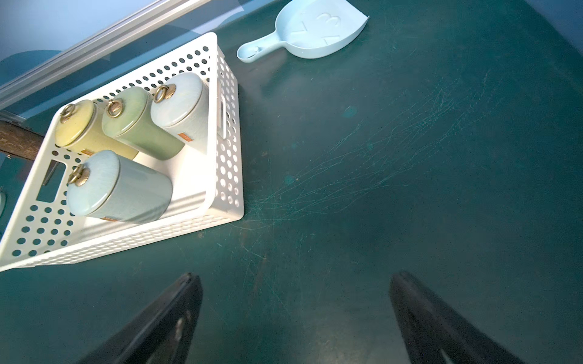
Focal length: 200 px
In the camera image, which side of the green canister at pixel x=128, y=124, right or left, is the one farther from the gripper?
Left
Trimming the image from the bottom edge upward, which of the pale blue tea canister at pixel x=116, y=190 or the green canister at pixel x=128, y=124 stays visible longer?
The green canister
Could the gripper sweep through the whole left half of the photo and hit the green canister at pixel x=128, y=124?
Yes
